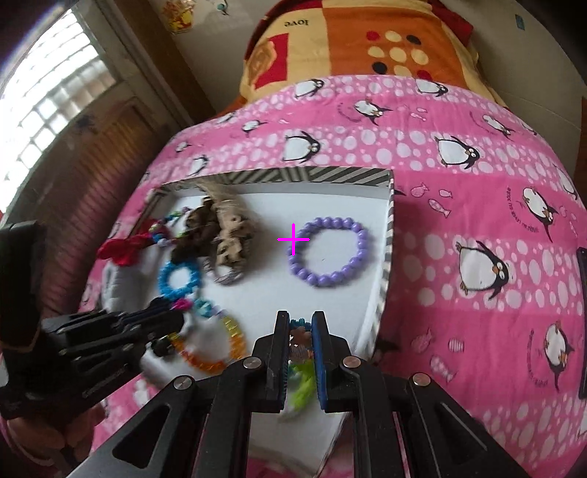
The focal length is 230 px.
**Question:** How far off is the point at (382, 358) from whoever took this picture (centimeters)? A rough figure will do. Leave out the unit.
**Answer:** 14

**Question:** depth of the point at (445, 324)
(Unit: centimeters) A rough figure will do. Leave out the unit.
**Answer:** 13

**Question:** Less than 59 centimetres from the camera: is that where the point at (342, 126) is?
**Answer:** yes

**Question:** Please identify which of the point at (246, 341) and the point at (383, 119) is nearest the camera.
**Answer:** point at (246, 341)

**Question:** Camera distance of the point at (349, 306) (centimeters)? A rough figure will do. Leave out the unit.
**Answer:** 16

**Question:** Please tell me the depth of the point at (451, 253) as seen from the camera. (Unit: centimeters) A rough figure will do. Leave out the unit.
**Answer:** 15

